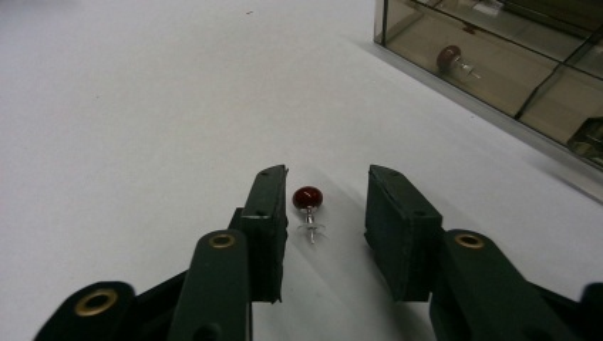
**Question:** Distance of point <388, 152> from the lens? In m, please. Tell me briefly.
**Answer:** Looks like 0.128 m.

**Question:** nearer the camera? point <332, 58> or the box located at <498, 64>
Answer in a sentence.
**Answer:** It looks like the box located at <498, 64> is nearer.

**Question:** Camera distance of point <158, 164>? In m, please. Tell me briefly.
**Answer:** Roughly 0.140 m from the viewpoint.

**Question:** Is point <24, 326> more distant from the camera than 0.2 m?
**Answer:** No

**Question:** Which one is farther, camera-wise: point <548, 267> or point <87, 250>? Answer in a sentence.
**Answer:** It's point <87, 250>.

**Question:** Depth to point <440, 46>, please. In m, please. Tell me briefly.
**Answer:** Estimated at 0.132 m.

